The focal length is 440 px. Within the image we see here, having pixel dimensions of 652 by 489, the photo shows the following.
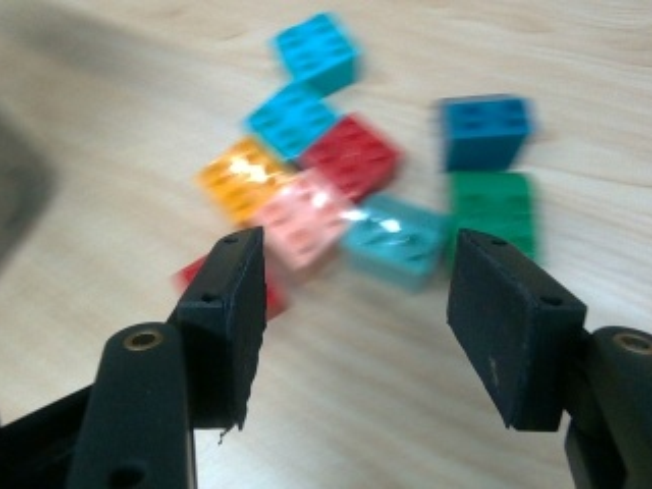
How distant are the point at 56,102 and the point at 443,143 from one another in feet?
0.674

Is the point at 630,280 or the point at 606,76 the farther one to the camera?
the point at 606,76

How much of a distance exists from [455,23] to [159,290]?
196 mm

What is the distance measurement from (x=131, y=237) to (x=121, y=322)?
0.040m

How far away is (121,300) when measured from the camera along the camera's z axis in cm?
19.2

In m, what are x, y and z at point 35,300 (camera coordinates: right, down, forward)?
(-0.131, 0.025, 0.196)

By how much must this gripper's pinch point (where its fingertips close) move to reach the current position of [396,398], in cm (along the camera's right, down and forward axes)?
(2.0, 5.2, 5.4)

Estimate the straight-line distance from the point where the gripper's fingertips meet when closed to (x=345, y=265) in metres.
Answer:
0.075

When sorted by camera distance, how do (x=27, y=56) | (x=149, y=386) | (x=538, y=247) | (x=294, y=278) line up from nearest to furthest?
(x=149, y=386) → (x=538, y=247) → (x=294, y=278) → (x=27, y=56)

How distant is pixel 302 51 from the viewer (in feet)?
0.676

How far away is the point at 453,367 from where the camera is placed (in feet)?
0.554

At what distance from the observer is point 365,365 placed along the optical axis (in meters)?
0.173

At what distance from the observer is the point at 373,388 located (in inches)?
6.66

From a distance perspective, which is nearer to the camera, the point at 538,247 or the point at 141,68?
the point at 538,247

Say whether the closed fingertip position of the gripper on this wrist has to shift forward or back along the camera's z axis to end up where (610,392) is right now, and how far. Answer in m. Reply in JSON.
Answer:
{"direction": "back", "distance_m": 0.052}

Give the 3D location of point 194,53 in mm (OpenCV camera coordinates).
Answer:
(-72, -104, 238)

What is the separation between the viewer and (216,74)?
0.232 metres

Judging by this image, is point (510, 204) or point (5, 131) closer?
point (510, 204)

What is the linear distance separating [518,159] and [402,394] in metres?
0.107

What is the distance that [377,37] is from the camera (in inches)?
9.03

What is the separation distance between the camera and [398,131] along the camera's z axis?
0.683 feet

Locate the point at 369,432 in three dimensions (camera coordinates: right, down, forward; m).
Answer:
(0.016, 0.070, 0.164)

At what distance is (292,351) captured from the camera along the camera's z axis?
0.177m

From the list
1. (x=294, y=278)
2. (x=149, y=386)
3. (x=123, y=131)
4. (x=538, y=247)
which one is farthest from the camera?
(x=123, y=131)

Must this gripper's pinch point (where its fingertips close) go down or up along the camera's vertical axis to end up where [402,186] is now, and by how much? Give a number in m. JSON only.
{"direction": "up", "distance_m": 0.032}

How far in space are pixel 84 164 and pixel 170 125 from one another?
4.7cm
